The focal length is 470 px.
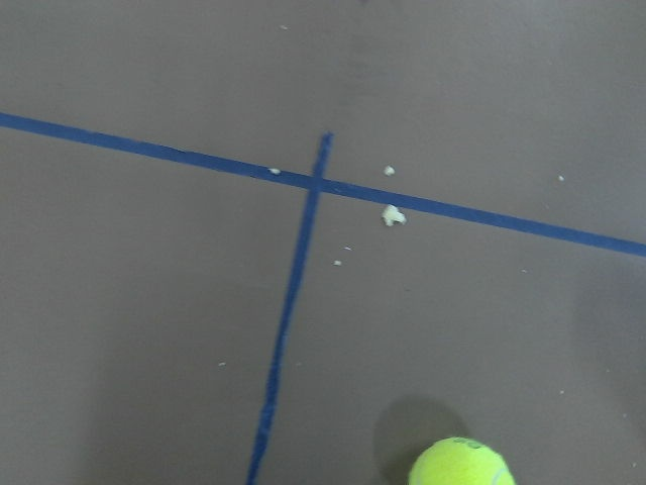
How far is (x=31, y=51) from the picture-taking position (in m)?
0.339

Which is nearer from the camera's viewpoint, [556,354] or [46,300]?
[46,300]

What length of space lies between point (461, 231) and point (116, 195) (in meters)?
0.258

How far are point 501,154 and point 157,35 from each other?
275 millimetres

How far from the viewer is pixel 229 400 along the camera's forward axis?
0.339m

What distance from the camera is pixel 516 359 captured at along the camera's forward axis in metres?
0.360

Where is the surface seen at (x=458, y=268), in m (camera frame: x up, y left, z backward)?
(-0.018, -0.104, -0.359)

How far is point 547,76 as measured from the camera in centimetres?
37.2

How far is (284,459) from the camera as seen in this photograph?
1.116 feet

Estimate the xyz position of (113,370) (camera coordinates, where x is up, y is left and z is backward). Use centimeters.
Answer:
(-8.9, 14.9, -33.3)

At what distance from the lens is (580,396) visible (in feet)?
1.192

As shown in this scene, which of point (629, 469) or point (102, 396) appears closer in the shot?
point (102, 396)

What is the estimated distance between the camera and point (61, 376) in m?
0.329

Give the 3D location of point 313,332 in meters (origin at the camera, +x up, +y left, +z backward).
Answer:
(-0.065, 0.007, -0.347)

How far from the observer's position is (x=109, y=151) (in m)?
0.340

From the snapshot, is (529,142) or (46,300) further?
(529,142)

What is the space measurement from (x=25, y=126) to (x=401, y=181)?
0.277m

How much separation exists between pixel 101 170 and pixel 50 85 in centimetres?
7.2

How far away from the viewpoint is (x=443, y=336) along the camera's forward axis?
1.167ft

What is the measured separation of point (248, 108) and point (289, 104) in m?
0.030

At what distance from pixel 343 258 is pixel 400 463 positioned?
158 millimetres
